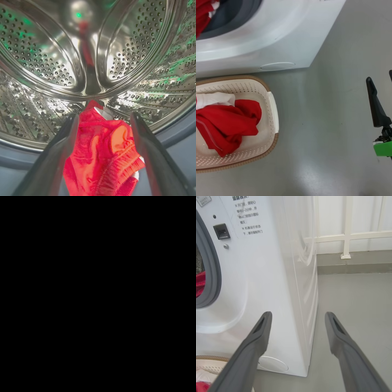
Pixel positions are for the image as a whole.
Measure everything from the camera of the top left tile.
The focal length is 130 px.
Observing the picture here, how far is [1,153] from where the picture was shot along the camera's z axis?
0.589 ft

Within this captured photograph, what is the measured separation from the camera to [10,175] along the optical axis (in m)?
0.169

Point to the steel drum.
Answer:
(38, 54)

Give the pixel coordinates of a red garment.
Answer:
(98,155)

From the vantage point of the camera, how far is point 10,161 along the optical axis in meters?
0.179

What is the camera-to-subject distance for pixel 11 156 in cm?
18.4
